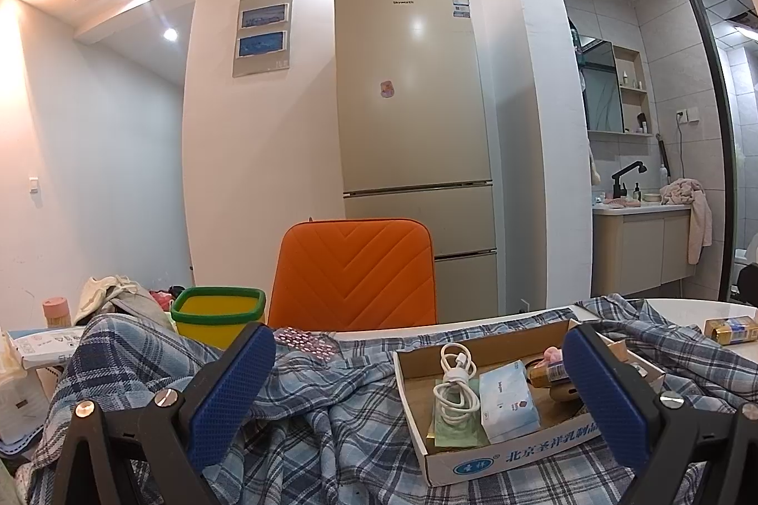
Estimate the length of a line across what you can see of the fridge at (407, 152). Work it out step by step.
Real size ≈ 51.2 cm
Opposite edges: (341, 158), (488, 147)
Apparent size = √((488 − 341)² + (158 − 147)²) = 147 px
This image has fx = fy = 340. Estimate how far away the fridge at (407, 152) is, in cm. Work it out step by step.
Depth = focal length × real size / apparent size = 340 × 51.2 / 147 = 118.4 cm
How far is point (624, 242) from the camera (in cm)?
134.7
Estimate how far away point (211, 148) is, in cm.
150.5
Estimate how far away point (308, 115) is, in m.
1.558
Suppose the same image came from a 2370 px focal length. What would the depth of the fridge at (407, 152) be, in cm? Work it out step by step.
Depth = focal length × real size / apparent size = 2370 × 51.2 / 147 = 825.5 cm
